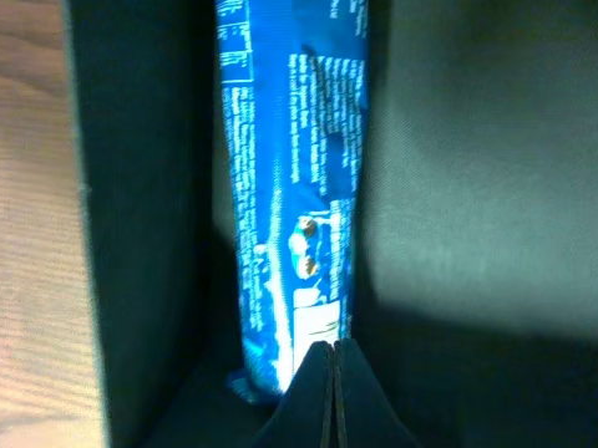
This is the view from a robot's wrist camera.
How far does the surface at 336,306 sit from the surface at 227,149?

3.1 inches

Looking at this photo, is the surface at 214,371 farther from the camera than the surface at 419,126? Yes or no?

Yes

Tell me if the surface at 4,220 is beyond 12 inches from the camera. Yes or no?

No

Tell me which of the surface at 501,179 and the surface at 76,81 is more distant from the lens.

The surface at 501,179

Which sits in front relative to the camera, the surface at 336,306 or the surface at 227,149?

The surface at 336,306

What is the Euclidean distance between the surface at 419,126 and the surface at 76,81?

4.4 inches

